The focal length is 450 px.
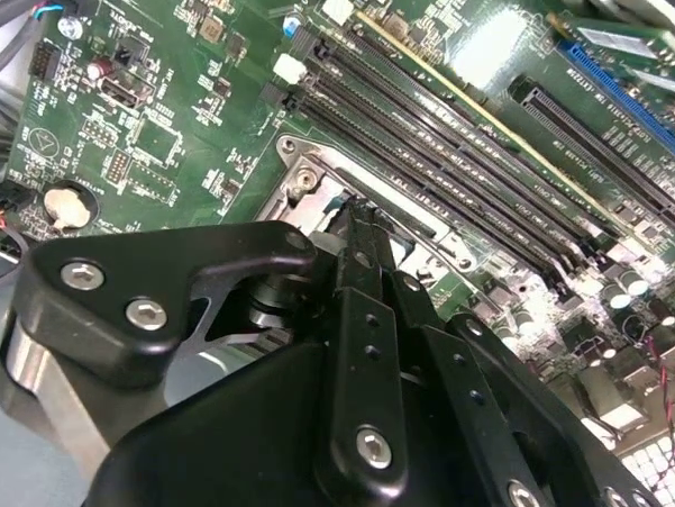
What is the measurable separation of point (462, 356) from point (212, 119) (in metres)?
0.131

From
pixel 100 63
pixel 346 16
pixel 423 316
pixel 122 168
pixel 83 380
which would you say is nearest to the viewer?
pixel 83 380

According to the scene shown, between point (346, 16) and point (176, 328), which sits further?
point (346, 16)

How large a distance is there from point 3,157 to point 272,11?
5.57 inches

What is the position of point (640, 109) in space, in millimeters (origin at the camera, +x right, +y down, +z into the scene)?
(105, -50, 154)

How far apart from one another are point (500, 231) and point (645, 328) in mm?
83

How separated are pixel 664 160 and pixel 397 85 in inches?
4.25

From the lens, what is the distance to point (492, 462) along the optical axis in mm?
69

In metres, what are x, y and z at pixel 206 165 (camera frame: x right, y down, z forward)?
(-0.054, -0.036, 0.183)

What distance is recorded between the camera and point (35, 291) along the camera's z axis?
0.211 feet

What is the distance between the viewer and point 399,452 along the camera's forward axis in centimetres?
6.4

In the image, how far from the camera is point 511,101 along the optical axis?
0.537ft

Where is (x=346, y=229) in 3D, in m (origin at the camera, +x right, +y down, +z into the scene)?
(0.003, -0.007, 0.140)

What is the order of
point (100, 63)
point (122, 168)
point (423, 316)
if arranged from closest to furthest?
point (423, 316), point (100, 63), point (122, 168)

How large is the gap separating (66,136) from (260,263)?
0.134 m

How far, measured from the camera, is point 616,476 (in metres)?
0.083

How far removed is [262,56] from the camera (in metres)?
0.159

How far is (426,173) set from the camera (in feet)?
0.592

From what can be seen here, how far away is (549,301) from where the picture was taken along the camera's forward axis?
8.36 inches

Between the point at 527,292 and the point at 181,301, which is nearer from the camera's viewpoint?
the point at 181,301

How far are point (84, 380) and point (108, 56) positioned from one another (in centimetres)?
13.8

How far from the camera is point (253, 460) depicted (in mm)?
60

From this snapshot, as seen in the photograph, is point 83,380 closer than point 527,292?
Yes
